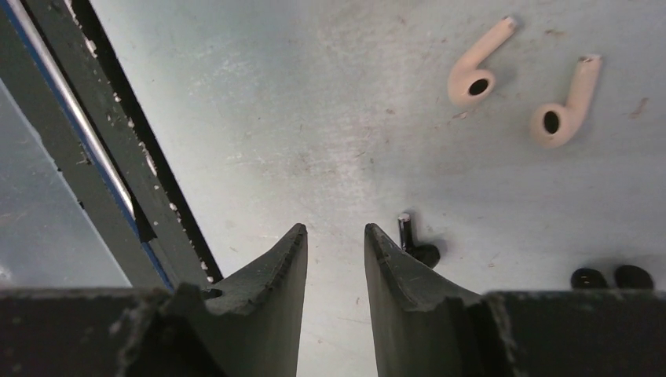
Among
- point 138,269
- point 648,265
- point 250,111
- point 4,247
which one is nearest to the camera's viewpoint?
point 648,265

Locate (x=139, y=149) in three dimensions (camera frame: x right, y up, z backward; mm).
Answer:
(-134, 27, -230)

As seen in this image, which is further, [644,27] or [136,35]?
[136,35]

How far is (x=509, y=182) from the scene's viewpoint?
139 millimetres

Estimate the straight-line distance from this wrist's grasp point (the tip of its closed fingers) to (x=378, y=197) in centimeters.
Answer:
3.3

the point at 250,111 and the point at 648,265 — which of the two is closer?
the point at 648,265

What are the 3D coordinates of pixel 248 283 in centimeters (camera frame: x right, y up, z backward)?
(-2.1, -2.3, -8.3)

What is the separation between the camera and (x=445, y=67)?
12.8 centimetres

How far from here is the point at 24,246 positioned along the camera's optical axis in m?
0.413

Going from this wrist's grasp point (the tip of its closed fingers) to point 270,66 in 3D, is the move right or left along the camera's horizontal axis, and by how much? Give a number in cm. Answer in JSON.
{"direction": "left", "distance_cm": 3.0}

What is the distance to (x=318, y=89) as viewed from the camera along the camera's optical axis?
6.11 inches

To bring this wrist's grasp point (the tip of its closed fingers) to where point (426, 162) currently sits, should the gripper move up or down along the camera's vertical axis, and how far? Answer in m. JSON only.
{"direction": "up", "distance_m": 0.030}

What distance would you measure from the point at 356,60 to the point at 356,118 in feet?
0.084

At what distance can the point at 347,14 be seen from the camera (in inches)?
5.29

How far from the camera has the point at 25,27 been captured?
0.218 m

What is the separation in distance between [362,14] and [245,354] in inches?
4.89

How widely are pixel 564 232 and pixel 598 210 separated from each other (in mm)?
15

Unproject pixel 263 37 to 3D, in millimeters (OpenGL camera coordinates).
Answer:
(-33, 69, -154)

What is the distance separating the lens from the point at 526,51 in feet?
0.379

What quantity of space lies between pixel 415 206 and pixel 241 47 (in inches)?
4.45

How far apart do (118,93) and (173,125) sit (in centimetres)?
4.5

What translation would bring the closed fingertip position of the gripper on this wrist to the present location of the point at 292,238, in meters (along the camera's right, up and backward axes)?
(-0.015, 0.000, 0.024)

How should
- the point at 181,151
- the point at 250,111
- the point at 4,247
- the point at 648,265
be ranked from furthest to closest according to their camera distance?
the point at 4,247 > the point at 181,151 > the point at 250,111 > the point at 648,265

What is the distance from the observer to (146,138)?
8.83 inches

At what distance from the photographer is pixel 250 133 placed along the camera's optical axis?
18.4 cm
